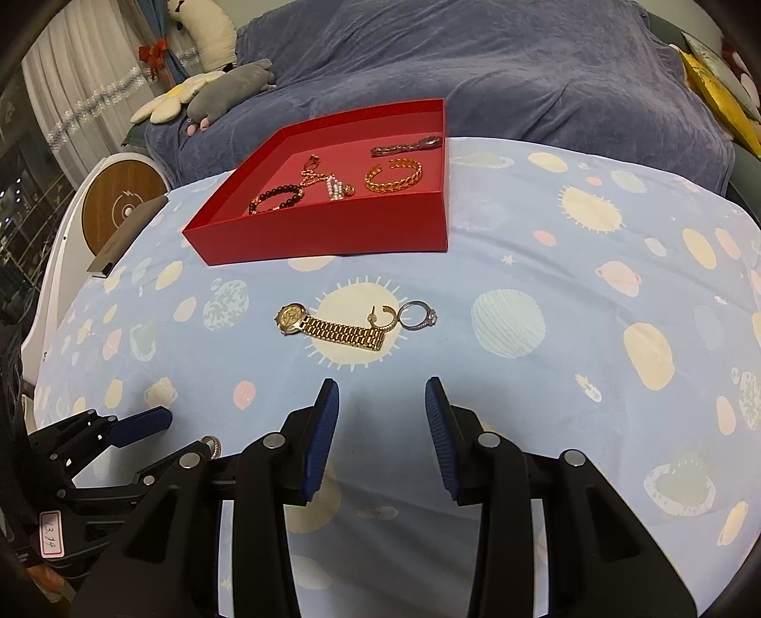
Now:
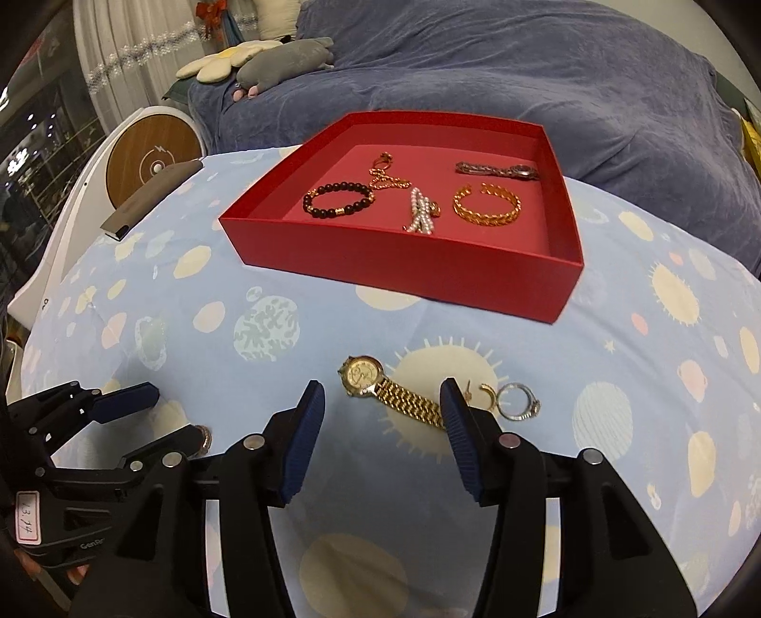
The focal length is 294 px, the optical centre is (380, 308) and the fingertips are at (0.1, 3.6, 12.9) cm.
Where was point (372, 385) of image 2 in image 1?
[297, 322]
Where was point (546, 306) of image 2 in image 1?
[436, 238]
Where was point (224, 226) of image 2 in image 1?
[189, 239]
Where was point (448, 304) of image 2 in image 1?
[358, 255]
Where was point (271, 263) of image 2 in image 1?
[227, 259]
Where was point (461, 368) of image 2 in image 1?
[366, 298]
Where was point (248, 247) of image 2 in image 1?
[210, 252]
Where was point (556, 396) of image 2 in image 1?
[452, 305]
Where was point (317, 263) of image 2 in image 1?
[260, 249]
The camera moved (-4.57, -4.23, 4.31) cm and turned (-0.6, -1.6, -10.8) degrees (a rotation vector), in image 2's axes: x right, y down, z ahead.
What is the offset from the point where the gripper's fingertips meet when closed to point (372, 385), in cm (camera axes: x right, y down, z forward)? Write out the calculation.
Same point in image 1: (297, 322)
Lens distortion: small
With the camera's turn undone = (297, 322) rotated by (0.6, 1.6, 10.8) degrees = (305, 304)
Disparity in y = 304 - 385 = -81 px
Pixels from centre = 304 - 308 = -4 px
Depth = (focal length · move down - pixels from centre · move ahead) / disparity = (294 · (-4.23) - (-4) · 4.31) / (-81) = (-1243.62 - (-17.24)) / (-81) = -1226.38 / (-81) = 15.1 cm
Right of the camera = (x - centre x) · depth / focal length = (372 - 380) · 15.1 / 294 = -0.4 cm
Down from the camera = (y - centre y) · depth / focal length = (385 - 308) · 15.1 / 294 = 4.0 cm
Offset = (right, down, depth) - fingertips = (-0.4, 4.0, 15.1) - (0.1, 3.6, 12.9) = (-0.5, 0.4, 2.2) cm
Between the fingers? no
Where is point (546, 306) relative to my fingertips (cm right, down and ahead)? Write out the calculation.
Same point in image 1: (436, 238)
Lens distortion: too large to triangulate
Depth ≈ 14.8 cm
Right of the camera ≈ 9.4 cm
Down from the camera ≈ -0.1 cm
Offset = (right, down, depth) - fingertips = (9.4, -0.1, 14.8) - (0.1, 3.6, 12.9) = (9.3, -3.7, 1.9) cm
Between the fingers? no
